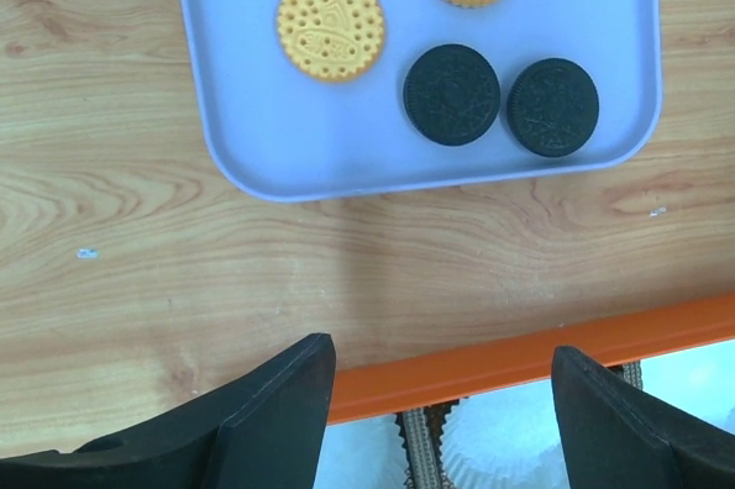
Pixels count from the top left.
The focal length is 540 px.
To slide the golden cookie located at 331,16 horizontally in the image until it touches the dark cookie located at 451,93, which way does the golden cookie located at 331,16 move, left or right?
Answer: right
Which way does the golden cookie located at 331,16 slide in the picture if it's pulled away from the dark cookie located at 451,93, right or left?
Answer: left
